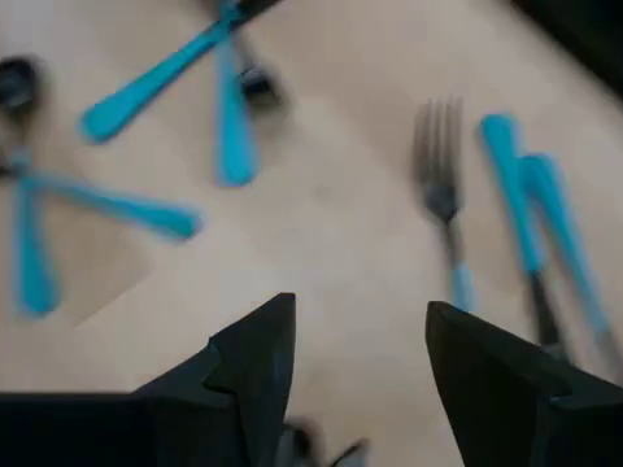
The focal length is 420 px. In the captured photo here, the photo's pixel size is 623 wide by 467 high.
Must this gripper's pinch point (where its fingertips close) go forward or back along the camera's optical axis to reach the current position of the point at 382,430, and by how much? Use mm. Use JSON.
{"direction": "forward", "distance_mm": 96}

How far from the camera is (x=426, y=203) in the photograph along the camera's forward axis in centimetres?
24.6

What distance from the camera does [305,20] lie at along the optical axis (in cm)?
28.9

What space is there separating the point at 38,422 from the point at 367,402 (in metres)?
0.193

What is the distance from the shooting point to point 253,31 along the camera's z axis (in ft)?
0.931

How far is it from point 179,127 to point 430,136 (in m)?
0.154

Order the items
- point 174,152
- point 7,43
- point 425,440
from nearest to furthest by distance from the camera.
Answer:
point 425,440 → point 174,152 → point 7,43

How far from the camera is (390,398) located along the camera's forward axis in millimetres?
210

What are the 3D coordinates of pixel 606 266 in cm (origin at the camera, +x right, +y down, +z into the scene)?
(17.1, 1.9, 23.6)

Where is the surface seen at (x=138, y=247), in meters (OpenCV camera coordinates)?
(-0.095, 0.007, 0.232)

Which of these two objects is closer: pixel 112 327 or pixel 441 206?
pixel 112 327

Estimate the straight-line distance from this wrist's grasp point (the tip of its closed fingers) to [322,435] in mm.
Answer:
124

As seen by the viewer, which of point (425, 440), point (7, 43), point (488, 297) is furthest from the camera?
point (7, 43)

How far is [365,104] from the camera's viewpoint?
26.7 cm

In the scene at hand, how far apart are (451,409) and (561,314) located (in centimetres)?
17.7

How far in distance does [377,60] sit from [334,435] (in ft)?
0.754

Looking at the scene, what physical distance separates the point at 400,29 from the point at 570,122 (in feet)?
0.425

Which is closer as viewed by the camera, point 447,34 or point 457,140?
point 457,140

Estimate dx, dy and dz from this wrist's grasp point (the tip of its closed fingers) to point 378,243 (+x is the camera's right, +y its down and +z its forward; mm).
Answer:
(24, -14, 128)

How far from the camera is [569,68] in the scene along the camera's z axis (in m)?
0.283

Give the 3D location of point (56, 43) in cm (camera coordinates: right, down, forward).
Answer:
(-16.5, -12.3, 27.5)

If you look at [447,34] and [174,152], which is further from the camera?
[447,34]

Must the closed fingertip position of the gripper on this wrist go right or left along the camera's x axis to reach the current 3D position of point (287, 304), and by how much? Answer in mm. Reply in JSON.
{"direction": "left", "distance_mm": 20}

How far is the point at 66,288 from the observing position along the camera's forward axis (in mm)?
224

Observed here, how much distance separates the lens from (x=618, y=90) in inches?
10.69

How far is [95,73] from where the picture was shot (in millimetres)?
269

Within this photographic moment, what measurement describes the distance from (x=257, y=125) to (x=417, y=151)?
0.100 meters
